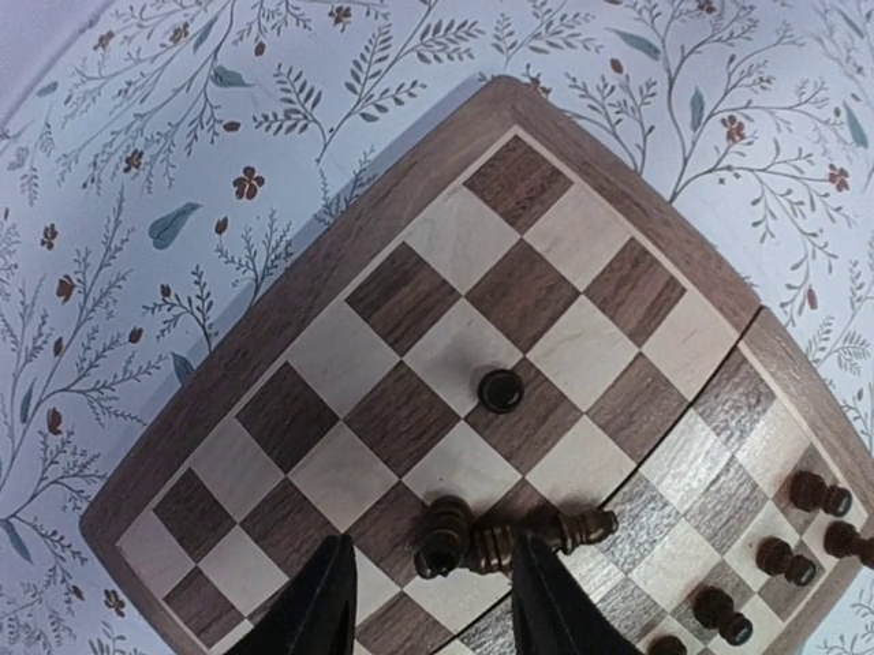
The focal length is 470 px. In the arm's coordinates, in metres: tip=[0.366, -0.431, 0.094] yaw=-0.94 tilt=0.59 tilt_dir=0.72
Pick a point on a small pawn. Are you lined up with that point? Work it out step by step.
Small pawn: at (714, 610)
Going straight down, the gripper lands at: (444, 500)
Error right in the image: about 0.105 m
Error up in the image: about -0.053 m
Image right, in the arm's axes = (cos(yaw), sin(yaw)) = (cos(-0.94), sin(-0.94)) = (0.590, -0.808)
Image up, in the arm's axes = (-sin(yaw), cos(yaw)) = (0.808, 0.590)
Move = error right * image right + error up * image up = 0.105 * (0.590, -0.808) + (-0.053) * (0.808, 0.590) = (0.019, -0.116) m
Target = tip + move = (0.366, -0.431) + (0.019, -0.116) = (0.385, -0.547) m
Length of the move = sqrt(0.019^2 + (-0.116)^2) = 0.118 m
Lined up (within 0.02 m)? 0.118 >= 0.02, so no
